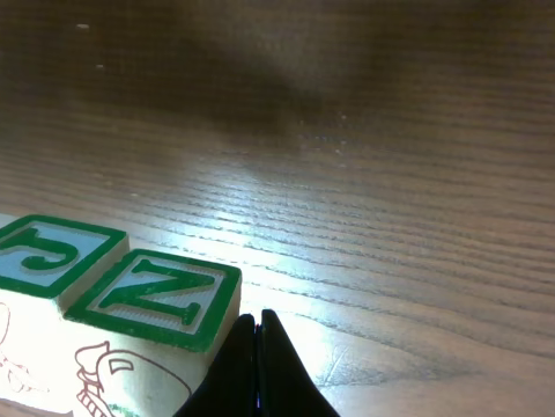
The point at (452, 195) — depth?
0.155 metres
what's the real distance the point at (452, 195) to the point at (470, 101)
0.036 metres
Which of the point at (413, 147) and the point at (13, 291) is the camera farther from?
the point at (413, 147)
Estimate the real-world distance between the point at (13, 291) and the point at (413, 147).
0.140 metres
